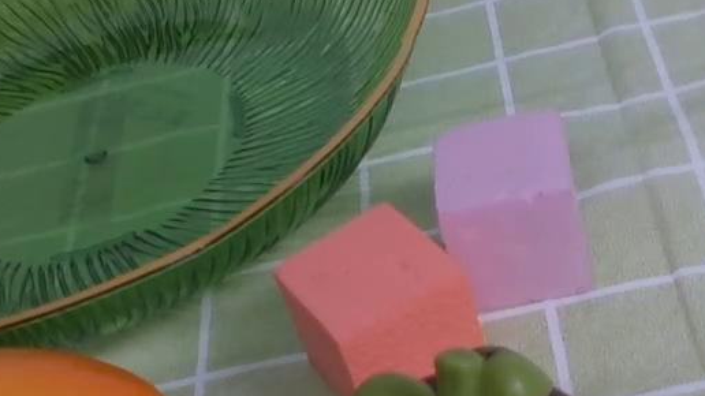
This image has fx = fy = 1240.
What's the depth of the point at <674, 254> in this frame?
=> 32.6 centimetres
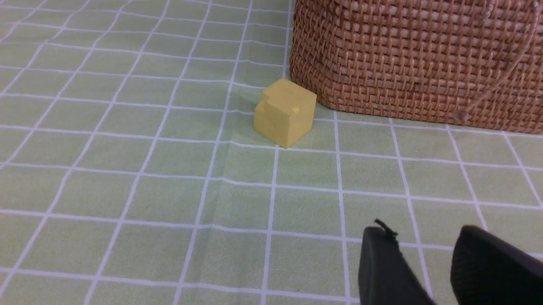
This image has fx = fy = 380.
What's the depth of the point at <302, 248> in this frame?
=> 24.1 centimetres
